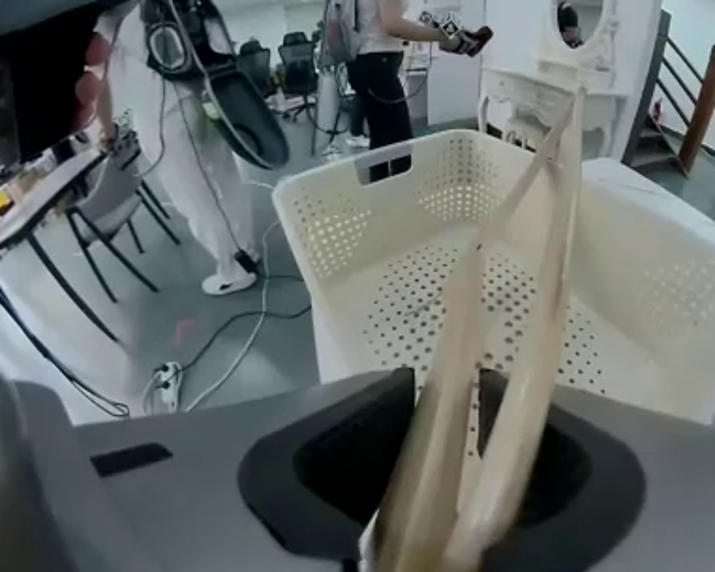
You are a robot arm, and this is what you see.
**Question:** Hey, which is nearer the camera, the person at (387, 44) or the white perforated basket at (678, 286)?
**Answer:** white perforated basket

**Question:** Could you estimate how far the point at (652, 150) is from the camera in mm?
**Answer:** 1519

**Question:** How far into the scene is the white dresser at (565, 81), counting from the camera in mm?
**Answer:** 1062

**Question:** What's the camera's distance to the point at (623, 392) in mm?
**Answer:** 189

